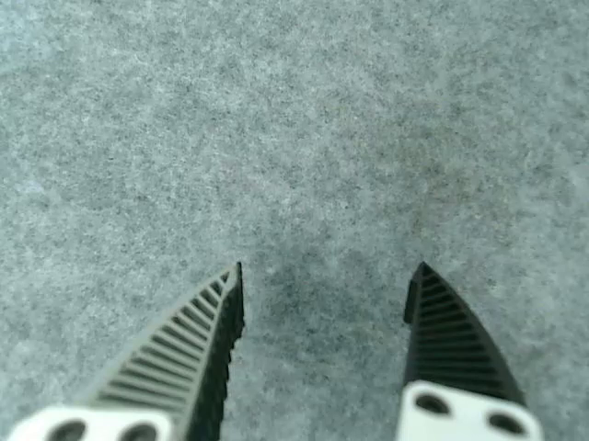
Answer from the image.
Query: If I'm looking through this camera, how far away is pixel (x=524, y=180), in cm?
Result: 17.1 centimeters.
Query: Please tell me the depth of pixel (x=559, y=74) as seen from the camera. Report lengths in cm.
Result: It's about 17.9 centimeters away.
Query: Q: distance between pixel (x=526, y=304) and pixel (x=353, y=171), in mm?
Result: Just about 85 millimeters.
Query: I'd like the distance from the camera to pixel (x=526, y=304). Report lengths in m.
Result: Its depth is about 0.163 meters.
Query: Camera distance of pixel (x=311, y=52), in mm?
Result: About 170 millimeters.
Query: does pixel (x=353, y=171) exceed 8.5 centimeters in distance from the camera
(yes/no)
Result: yes
